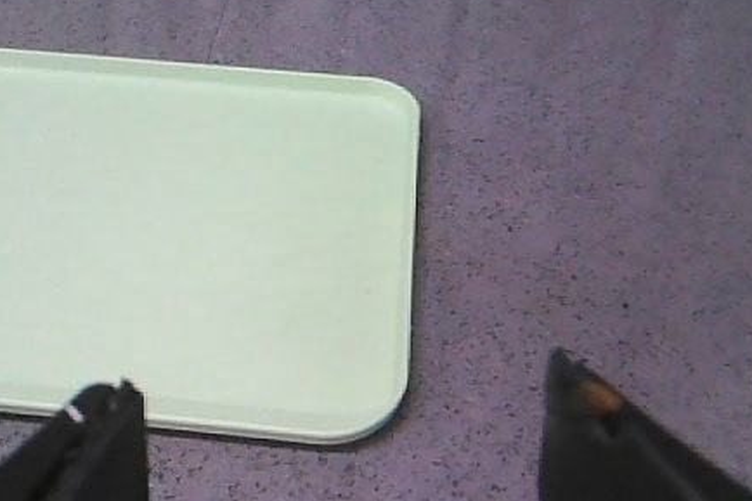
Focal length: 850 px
Operator: For alignment with the tray at 9,229, would you move the gripper left or right? Tell me briefly.
Robot: Should be left.
Operator: The tray at 9,229 — how far ahead of the fingertips along the approach axis? I need it in cm. Tell me briefly.
Robot: Estimated 30.5cm.
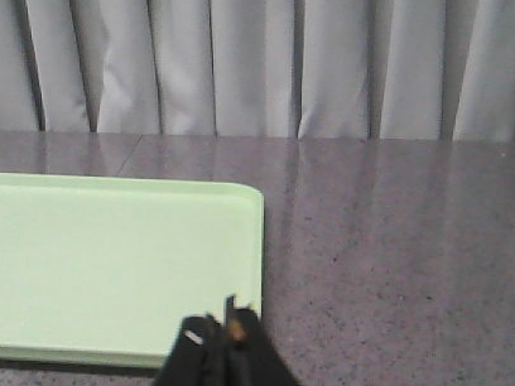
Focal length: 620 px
Operator: For alignment with the tray at 80,269, would you move the gripper left or right? Tell me briefly.
Robot: Should be left.
Operator: The tray at 80,269 — how far ahead of the fingertips along the approach axis? I need it in cm. Tell me briefly.
Robot: Estimated 26.0cm.
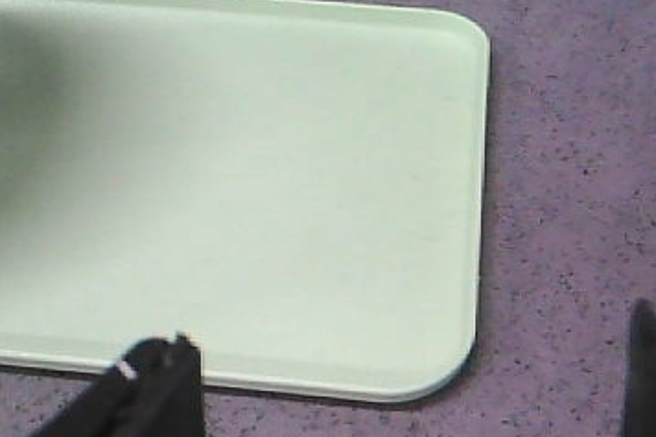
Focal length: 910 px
Operator: For alignment with the tray at 61,170, would you move the gripper left or right? Tell me briefly.
Robot: Should be left.
Operator: The tray at 61,170 — how far ahead of the fingertips along the approach axis? I need it in cm. Tell me briefly.
Robot: Estimated 30.4cm.
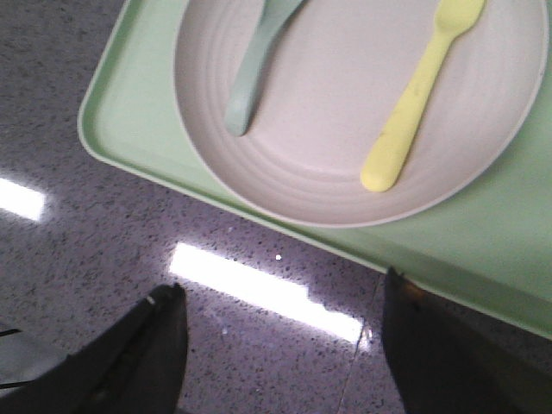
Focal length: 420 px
Operator: For alignment with the tray at 478,249, would you move the gripper left or right? Tell me briefly.
Robot: Should be right.
Operator: The tray at 478,249 — how far ahead of the fingertips along the approach axis? I need it in cm. Tell me briefly.
Robot: Estimated 13.0cm.
